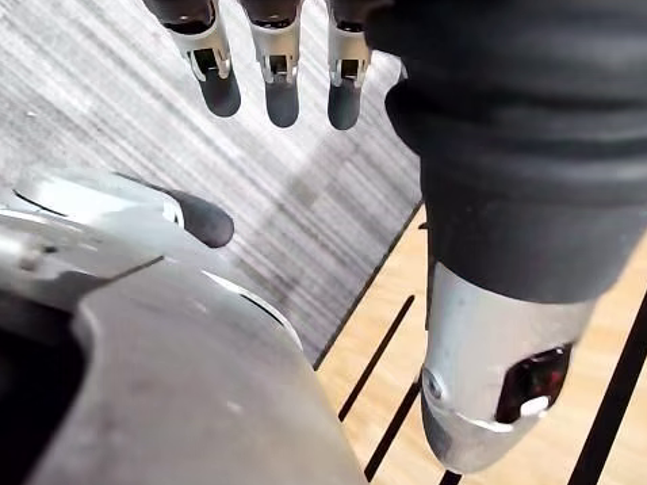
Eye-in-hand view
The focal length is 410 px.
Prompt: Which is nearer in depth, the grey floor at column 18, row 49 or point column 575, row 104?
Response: point column 575, row 104

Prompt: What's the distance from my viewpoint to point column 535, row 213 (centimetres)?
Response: about 6.1 cm

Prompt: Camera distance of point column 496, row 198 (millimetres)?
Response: about 62 mm

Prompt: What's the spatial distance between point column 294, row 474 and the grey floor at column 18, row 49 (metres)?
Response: about 0.699 m

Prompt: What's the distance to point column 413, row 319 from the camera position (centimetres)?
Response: about 56.5 cm

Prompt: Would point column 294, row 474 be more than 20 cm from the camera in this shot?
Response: no

